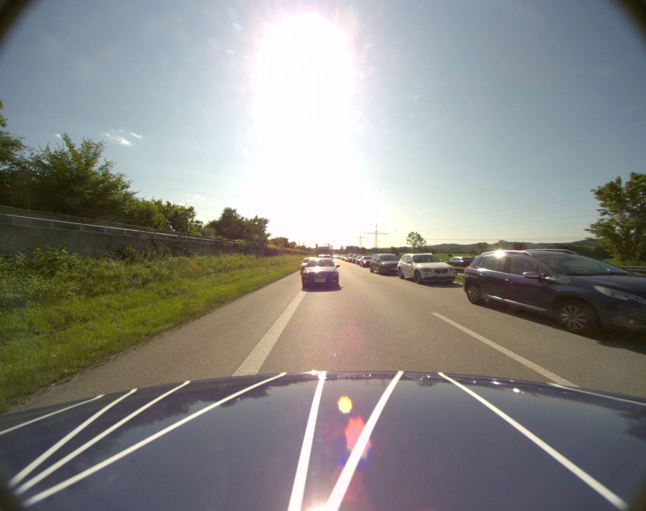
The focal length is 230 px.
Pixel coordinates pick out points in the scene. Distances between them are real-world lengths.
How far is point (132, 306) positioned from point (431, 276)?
11.7 m

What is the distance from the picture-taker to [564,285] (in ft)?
14.1

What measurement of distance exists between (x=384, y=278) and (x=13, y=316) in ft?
49.8

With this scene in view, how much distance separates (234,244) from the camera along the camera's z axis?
21321 millimetres

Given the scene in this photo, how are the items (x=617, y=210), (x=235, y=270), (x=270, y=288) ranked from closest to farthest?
1. (x=270, y=288)
2. (x=235, y=270)
3. (x=617, y=210)

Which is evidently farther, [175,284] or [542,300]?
[175,284]

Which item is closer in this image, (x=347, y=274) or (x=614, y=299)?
(x=614, y=299)

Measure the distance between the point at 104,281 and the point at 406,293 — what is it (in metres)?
11.1

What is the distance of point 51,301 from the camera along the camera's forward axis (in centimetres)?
586

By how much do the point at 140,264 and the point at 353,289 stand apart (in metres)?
9.61

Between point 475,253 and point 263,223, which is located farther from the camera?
point 475,253

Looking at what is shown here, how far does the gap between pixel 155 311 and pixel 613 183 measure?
33.0m

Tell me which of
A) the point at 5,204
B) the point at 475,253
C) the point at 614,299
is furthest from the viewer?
the point at 475,253

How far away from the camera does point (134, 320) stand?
6.53 metres

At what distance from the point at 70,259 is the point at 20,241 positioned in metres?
1.31

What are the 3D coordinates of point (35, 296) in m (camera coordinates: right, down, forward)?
(-7.12, 0.94, 5.60)

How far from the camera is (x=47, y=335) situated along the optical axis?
504 centimetres

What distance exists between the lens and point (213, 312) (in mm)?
7193

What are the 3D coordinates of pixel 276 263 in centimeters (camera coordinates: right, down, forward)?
(-645, 73, 3041)

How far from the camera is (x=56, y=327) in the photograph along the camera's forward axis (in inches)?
209

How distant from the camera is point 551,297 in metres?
4.42

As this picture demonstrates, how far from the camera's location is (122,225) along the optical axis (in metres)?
10.9

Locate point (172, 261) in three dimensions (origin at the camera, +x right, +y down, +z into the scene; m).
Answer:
(-8.19, 0.17, 12.22)
